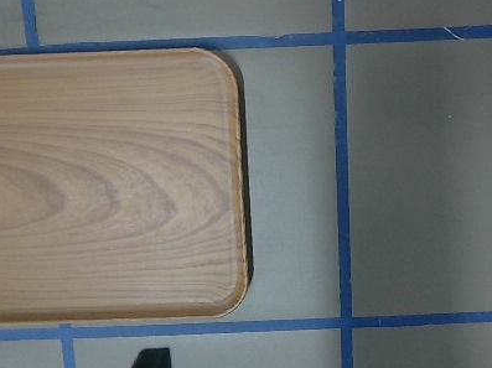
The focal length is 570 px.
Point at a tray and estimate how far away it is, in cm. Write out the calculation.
Position in the image: (73, 184)
Endpoints: (66, 53), (74, 320)
Apparent span = √((74 − 66)² + (320 − 53)²) = 267 px
Actual span ≈ 22.7 cm
Depth = focal length × actual span ÷ apparent span = 570 × 22.7 ÷ 267 = 48.5 cm
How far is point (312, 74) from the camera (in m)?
0.461
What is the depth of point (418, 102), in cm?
46.4
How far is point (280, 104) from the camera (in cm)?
46.5
